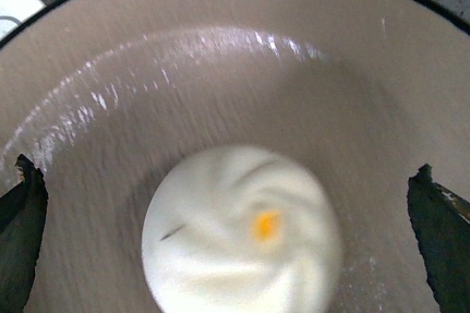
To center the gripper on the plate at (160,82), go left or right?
left
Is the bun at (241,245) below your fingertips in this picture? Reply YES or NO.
YES
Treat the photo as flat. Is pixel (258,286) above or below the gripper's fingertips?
below
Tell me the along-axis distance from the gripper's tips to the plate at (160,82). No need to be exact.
8 cm
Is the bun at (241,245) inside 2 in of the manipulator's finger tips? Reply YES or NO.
YES
